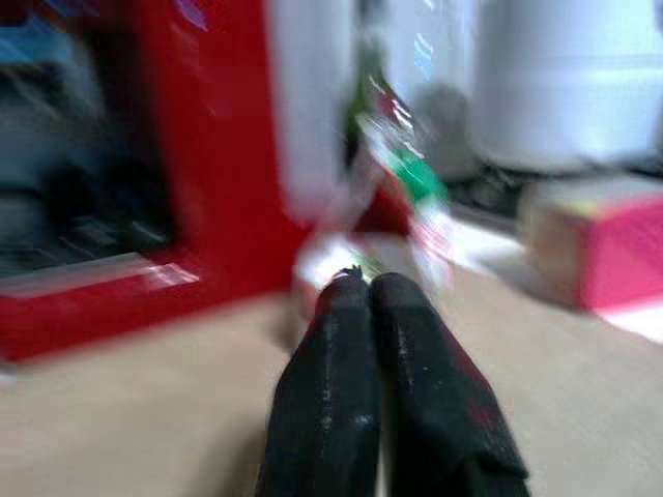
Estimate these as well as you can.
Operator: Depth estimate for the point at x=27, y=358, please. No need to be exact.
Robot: 22 cm
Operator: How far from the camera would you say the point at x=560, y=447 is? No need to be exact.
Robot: 16 cm
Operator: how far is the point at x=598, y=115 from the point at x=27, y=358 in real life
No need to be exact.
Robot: 47 cm
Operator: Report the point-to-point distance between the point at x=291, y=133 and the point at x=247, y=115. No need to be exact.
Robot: 3 cm
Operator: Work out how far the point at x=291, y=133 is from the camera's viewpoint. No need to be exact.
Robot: 26 cm
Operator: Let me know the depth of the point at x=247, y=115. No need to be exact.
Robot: 24 cm
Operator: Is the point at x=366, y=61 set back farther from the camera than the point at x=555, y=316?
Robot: Yes
